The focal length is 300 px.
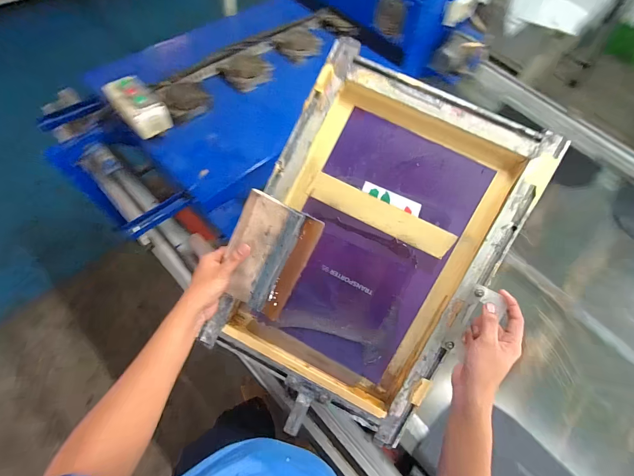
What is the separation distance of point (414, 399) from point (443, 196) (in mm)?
342

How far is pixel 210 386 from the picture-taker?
127.3 centimetres

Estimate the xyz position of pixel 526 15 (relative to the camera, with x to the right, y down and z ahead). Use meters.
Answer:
(1.094, -1.162, 1.566)

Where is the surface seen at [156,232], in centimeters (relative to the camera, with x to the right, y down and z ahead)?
(-41.0, -1.4, 76.7)

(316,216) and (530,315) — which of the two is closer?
(316,216)

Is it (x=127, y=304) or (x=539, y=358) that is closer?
(x=539, y=358)

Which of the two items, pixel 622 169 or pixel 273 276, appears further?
pixel 622 169

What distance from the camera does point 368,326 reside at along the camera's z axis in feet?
1.739

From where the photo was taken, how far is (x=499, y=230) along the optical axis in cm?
46.9

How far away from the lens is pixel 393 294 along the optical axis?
1.726 ft

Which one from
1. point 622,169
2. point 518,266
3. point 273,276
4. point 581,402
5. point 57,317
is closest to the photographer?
point 273,276

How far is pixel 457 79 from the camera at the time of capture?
3.542 ft

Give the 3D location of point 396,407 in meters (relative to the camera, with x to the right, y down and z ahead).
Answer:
(0.133, 0.283, 0.502)

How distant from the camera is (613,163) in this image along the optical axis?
1.074 metres

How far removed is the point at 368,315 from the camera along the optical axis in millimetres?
530

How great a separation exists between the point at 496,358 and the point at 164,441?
52.68 inches

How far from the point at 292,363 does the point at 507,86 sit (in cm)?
133.5

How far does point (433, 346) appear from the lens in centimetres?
49.0

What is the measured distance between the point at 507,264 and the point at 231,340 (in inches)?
30.86

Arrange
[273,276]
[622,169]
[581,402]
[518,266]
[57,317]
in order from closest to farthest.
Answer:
[273,276] → [581,402] → [518,266] → [622,169] → [57,317]

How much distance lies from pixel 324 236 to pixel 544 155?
361 millimetres

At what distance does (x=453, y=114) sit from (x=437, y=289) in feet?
0.936

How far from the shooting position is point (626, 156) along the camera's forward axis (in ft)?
3.371
